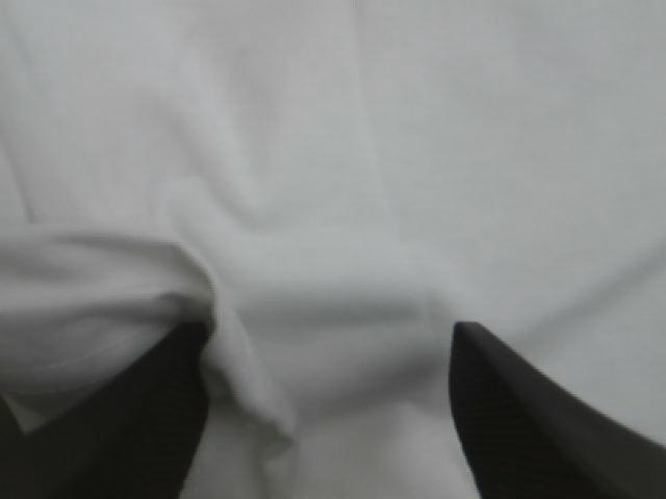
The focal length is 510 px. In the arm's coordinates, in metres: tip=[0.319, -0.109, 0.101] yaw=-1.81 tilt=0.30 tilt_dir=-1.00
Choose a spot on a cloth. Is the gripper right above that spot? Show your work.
Cloth: at (329, 181)
Going straight down, the gripper lands at: (319, 329)
Gap right in the picture: about 0.005 m
Gap up in the picture: about 0.040 m
Picture right, in the arm's axes = (cos(yaw), sin(yaw)) = (cos(-1.81), sin(-1.81)) = (-0.237, -0.972)
Picture up, in the arm's axes = (-sin(yaw), cos(yaw)) = (0.972, -0.237)
Move = gap right * picture right + gap up * picture up = 0.005 * (-0.237, -0.972) + 0.040 * (0.972, -0.237) = (0.038, -0.014) m
New position = tip + move = (0.319, -0.109) + (0.038, -0.014) = (0.357, -0.123) m
Distance to move = sqrt(0.038^2 + (-0.014)^2) = 0.040 m
Lined up (within 0.02 m)? 0.040 >= 0.02, so no
